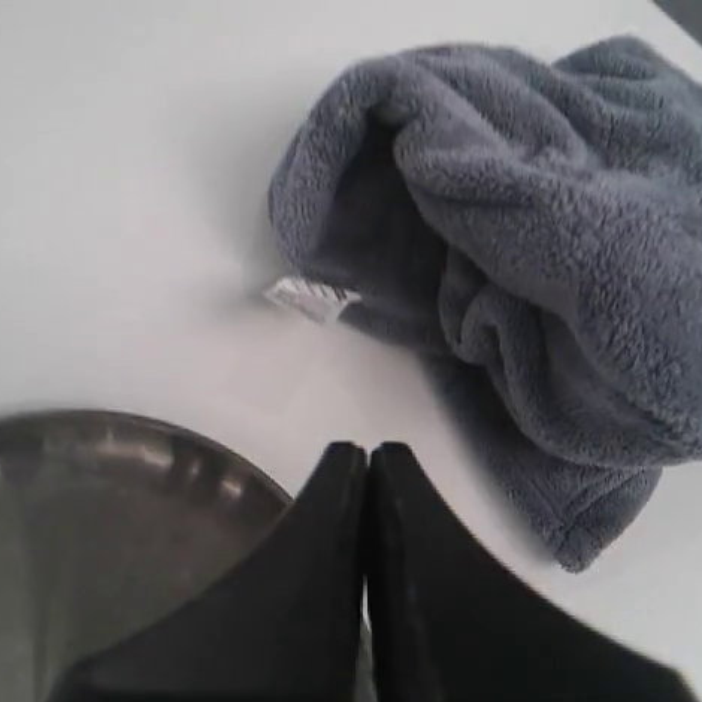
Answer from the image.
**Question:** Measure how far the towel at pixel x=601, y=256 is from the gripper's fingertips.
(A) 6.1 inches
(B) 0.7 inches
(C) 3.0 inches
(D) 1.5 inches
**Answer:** A

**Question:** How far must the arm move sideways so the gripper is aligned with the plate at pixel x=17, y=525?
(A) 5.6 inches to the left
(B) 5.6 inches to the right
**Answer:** A

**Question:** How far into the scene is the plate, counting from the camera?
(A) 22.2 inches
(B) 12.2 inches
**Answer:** B

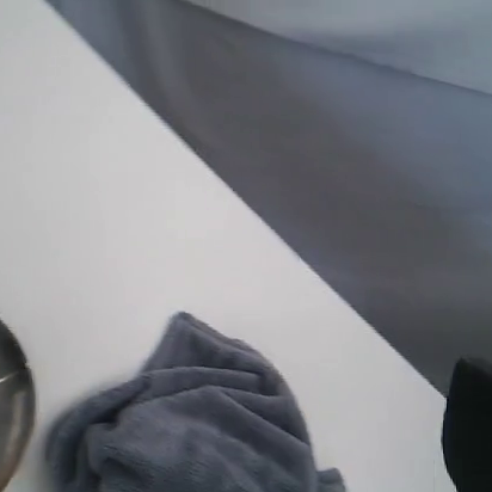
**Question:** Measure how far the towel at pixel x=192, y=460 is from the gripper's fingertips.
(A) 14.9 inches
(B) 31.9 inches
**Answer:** A

